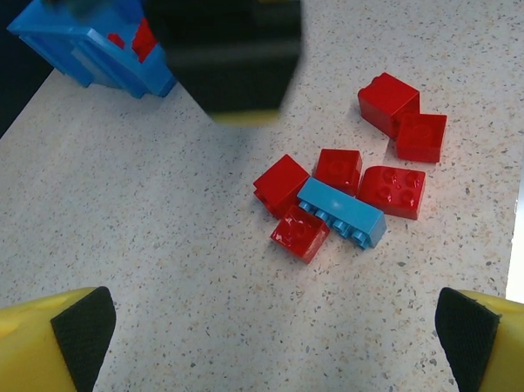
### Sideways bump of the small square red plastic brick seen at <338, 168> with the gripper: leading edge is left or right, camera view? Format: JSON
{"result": "right"}

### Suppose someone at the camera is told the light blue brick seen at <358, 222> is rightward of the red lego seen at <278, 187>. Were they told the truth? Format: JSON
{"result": "yes"}

